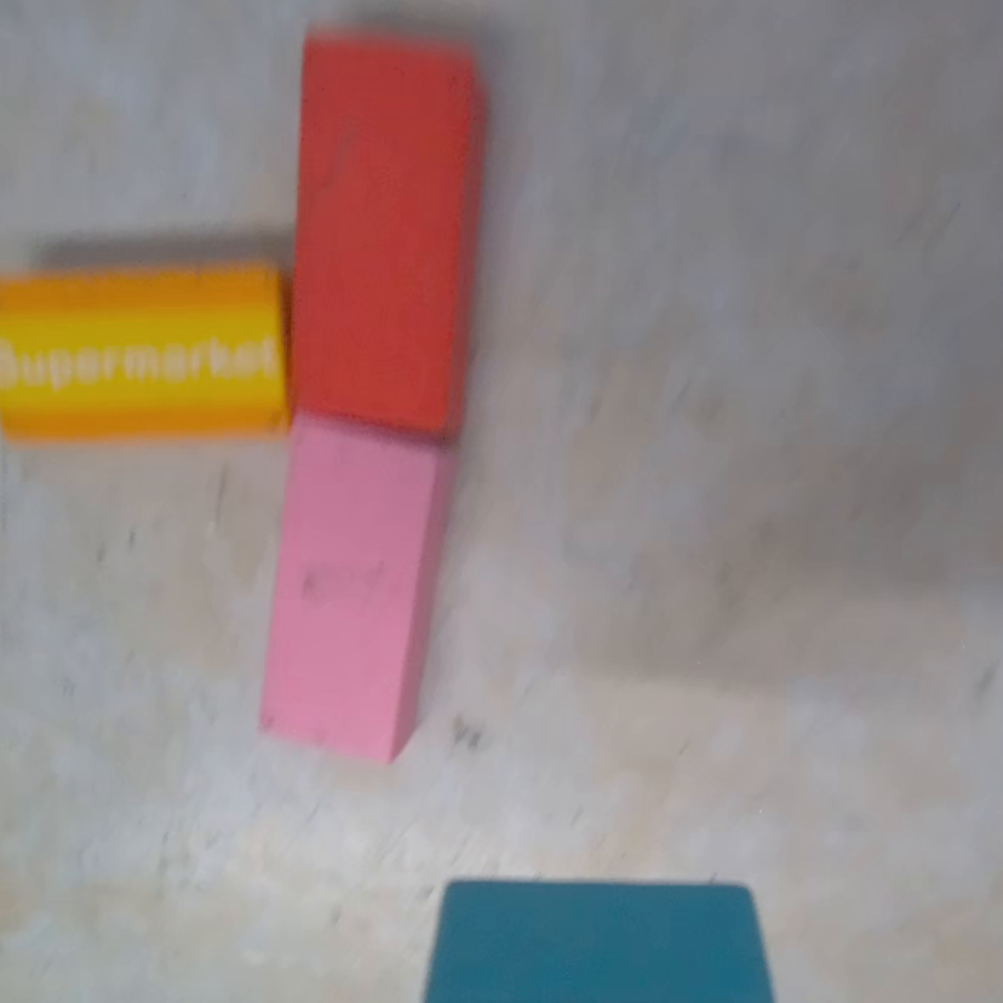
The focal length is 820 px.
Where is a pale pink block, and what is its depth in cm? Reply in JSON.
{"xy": [365, 511], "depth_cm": 15.3}
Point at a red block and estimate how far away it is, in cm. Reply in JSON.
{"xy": [389, 138], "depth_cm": 13.7}
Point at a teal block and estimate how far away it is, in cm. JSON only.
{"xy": [600, 991], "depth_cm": 6.9}
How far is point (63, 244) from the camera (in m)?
0.158
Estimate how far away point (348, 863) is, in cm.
18.4
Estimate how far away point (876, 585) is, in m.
0.163
